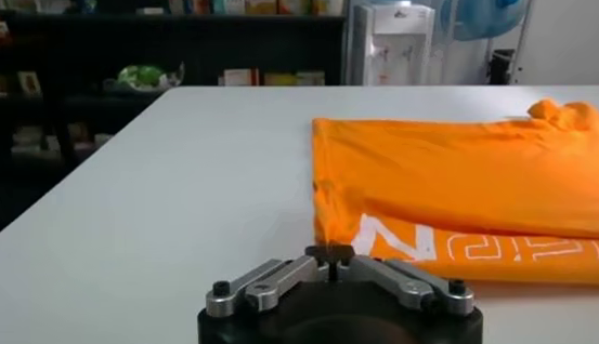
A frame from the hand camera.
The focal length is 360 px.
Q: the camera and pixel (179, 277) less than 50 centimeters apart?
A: yes
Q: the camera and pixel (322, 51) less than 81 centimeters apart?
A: no
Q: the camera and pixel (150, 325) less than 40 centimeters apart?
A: yes
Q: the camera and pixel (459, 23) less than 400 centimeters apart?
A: yes
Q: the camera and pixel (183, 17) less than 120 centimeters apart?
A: no
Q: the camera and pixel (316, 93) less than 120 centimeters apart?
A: yes
